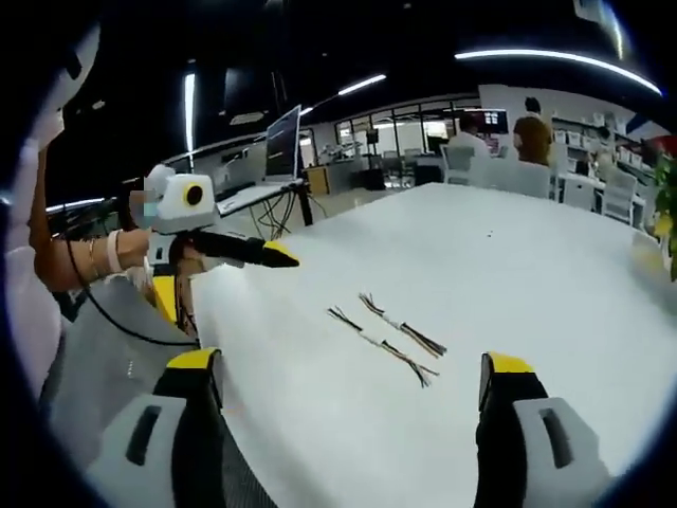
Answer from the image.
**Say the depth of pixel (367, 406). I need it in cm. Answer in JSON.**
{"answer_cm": 17.9}

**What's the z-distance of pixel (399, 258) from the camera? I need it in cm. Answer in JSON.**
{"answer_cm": 42.9}

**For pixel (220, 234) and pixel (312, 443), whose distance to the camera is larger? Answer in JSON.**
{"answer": "pixel (220, 234)"}

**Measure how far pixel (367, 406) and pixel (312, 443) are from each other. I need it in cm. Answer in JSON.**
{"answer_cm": 6.5}

